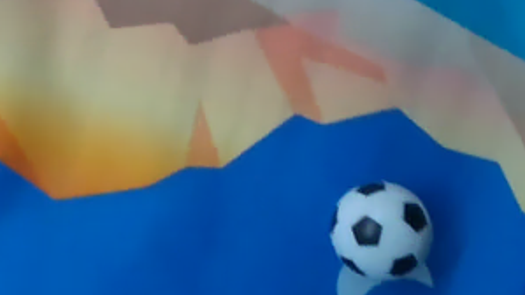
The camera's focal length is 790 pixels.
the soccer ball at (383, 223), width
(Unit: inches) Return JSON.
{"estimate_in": 1.4}
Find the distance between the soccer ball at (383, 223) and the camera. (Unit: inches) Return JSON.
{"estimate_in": 10.9}
